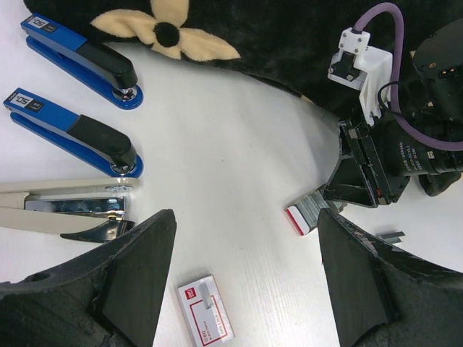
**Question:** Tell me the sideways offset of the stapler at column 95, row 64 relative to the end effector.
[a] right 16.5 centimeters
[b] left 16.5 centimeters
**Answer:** b

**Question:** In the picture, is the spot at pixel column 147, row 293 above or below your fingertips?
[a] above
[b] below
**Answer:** b

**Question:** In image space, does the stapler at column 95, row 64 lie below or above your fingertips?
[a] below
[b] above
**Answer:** b

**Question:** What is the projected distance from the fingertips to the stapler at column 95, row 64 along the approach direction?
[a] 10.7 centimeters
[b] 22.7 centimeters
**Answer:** b

